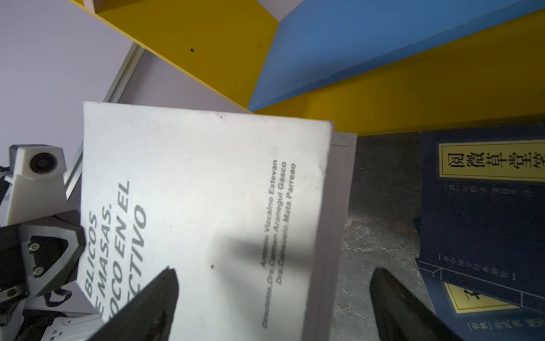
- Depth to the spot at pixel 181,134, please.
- About 4.9in
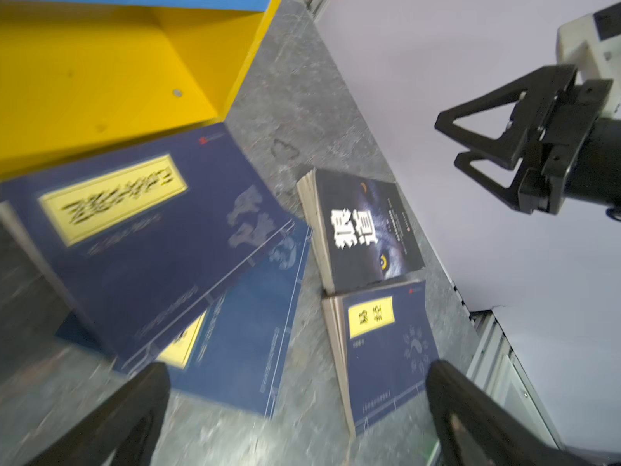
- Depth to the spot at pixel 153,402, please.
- About 3.3in
